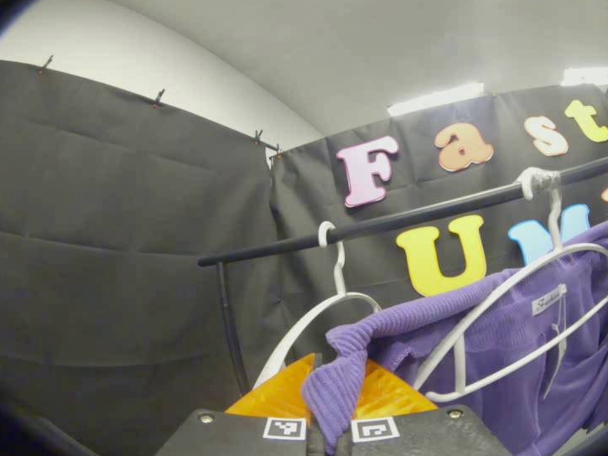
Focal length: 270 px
Input: Of the spot at <511, 165> and the spot at <346, 158>, is the latter farther from the camera? Format: JSON
Output: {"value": true}
Input: Give me the range from the camera to the spot at <522, 178>. Report lengths in inches. Format: JSON
Output: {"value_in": 7.7}
Input: What's the 3D distance the spot at <522, 178> to the spot at <387, 292>, in inches? Format: JSON
Output: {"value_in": 31.7}
Input: the spot at <384, 200> or the spot at <276, 75> nearer to camera
Format: JSON
Output: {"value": "spot at <384, 200>"}
